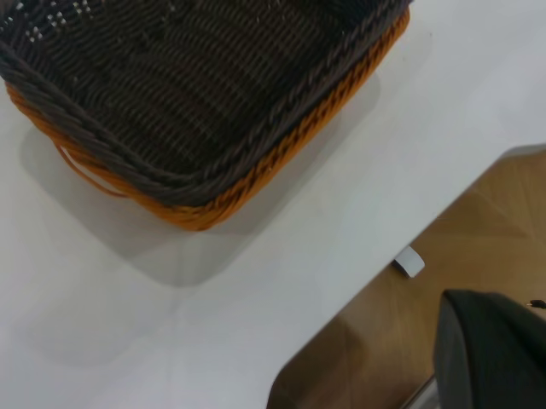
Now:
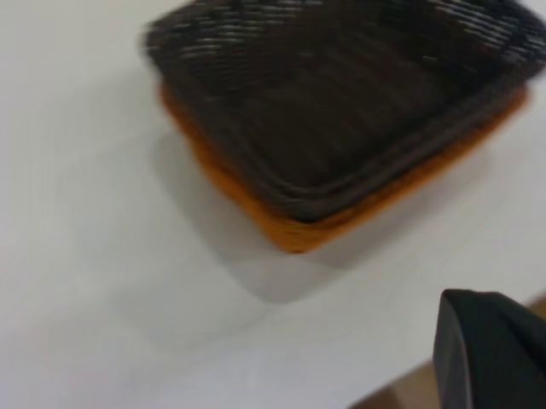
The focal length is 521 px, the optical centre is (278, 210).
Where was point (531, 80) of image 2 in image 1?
[404, 5]
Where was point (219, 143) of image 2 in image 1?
[83, 140]
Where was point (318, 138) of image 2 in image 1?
[202, 102]
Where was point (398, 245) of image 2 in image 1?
[306, 198]
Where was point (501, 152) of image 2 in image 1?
[391, 79]
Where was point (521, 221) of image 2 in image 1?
[420, 147]
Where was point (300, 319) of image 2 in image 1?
[220, 299]
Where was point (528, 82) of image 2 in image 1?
[402, 7]
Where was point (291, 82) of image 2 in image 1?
[159, 43]
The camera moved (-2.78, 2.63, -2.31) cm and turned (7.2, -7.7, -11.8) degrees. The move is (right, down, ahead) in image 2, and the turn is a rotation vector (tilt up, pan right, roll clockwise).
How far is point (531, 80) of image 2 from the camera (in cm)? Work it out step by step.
Same point in image 1: (404, 5)
Lens distortion: small
Without the rotation = (404, 5) rotated by (-7.2, 7.7, 11.8) degrees = (508, 106)
Shift in y = 106 − 80 = 26 px
Pixels from centre = 106 − 210 = -104 px
Depth = (focal length × move down − pixels from centre × move ahead) / shift = (521 × 2.63 − (-104) × (-2.31)) / 26 = (1370.23 − 240.24) / 26 = 1129.99 / 26 = 43.5 cm
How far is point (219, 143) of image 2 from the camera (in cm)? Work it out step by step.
Same point in image 1: (83, 140)
Lens distortion: small
Without the rotation = (83, 140) rotated by (-7.2, 7.7, 11.8) degrees = (172, 178)
Shift in x = 172 − 219 = -47 px
Pixels from centre = 172 − 278 = -106 px
Depth = (focal length × move right − pixels from centre × move ahead) / shift = (521 × (-2.78) − (-106) × (-2.31)) / (-47) = (-1448.38 − 244.86) / (-47) = -1693.24 / (-47) = 36.0 cm
